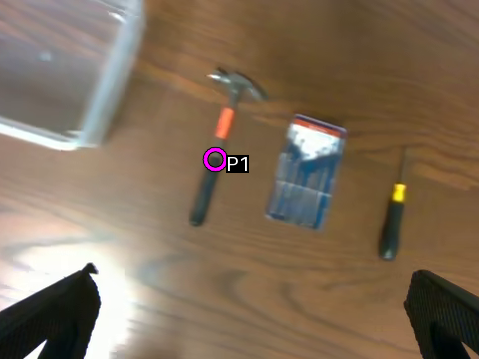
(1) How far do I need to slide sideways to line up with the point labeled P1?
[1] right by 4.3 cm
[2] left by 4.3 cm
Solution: 2
